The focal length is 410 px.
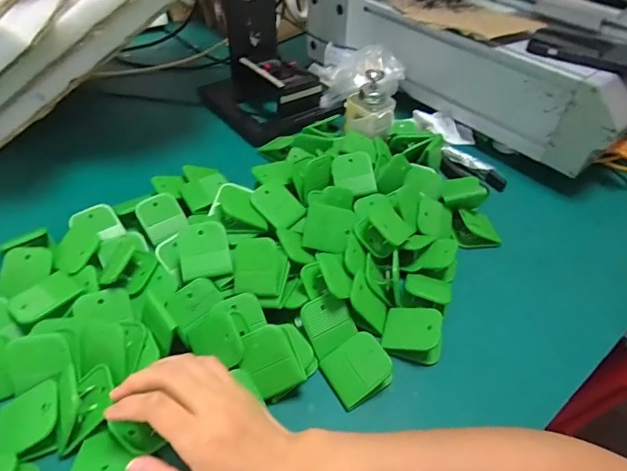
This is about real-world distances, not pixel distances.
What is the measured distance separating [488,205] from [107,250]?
0.587 meters

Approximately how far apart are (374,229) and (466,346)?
0.620m

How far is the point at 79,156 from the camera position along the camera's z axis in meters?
0.587

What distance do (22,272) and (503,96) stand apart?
621mm

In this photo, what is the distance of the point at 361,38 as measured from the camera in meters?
0.696

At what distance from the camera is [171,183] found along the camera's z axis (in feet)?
1.643

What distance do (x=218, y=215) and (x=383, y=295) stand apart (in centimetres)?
19.4

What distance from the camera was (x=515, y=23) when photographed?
0.623 metres

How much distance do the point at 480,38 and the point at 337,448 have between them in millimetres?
521

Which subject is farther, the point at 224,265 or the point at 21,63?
the point at 21,63

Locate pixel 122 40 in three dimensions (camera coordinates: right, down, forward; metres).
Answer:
(-0.227, -0.232, 0.482)

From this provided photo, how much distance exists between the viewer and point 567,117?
0.498m

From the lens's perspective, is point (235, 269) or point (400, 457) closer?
point (400, 457)

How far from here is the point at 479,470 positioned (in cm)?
26.8

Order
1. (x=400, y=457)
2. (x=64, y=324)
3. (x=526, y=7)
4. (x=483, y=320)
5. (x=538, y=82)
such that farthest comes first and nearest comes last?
(x=483, y=320) → (x=526, y=7) → (x=538, y=82) → (x=64, y=324) → (x=400, y=457)

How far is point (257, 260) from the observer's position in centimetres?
38.9

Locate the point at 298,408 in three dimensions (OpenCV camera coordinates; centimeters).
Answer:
(-1.3, 14.9, 34.8)

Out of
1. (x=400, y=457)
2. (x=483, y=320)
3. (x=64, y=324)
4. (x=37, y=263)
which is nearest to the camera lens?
(x=400, y=457)

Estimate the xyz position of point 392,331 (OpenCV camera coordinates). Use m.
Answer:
(0.076, 0.092, 0.391)

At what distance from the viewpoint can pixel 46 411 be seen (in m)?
0.306

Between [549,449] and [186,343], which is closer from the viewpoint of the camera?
[549,449]

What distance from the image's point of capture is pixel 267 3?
641 mm

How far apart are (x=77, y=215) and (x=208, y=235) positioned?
0.166m
